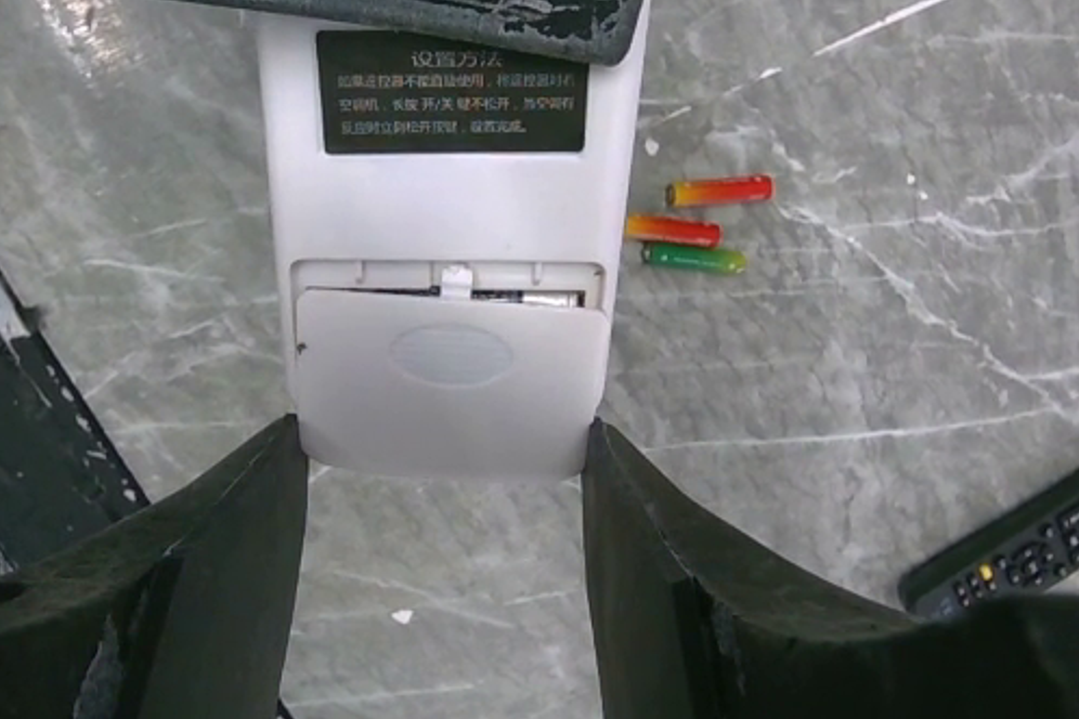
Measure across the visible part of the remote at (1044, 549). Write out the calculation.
Actual span ≈ 4.2 cm
Edges: (1019, 507), (1061, 577)
Span in pixels = sqrt((1061 - 1019)^2 + (577 - 507)^2) = 82 px
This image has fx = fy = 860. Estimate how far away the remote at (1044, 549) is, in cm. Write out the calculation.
Distance = focal length * actual span / span in pixels = 860 * 4.2 / 82 = 44.0 cm
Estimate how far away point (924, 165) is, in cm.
37.1
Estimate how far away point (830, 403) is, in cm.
40.6
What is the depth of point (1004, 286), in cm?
39.9
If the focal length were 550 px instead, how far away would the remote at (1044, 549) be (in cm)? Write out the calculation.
Distance = focal length * actual span / span in pixels = 550 * 4.2 / 82 = 28.2 cm
